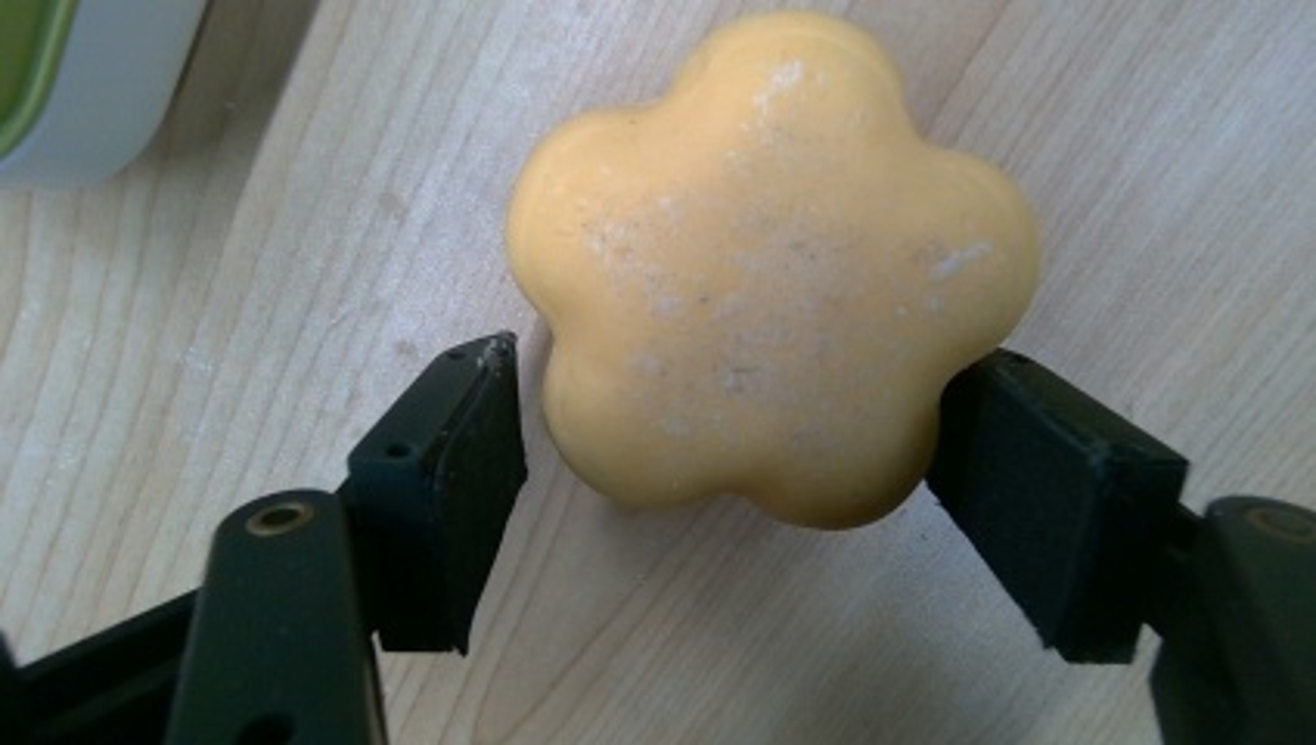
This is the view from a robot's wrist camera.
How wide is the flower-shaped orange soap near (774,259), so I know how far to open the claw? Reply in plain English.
I'd put it at 51 mm.

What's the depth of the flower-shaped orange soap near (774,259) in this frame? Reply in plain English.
Estimated at 69 mm.

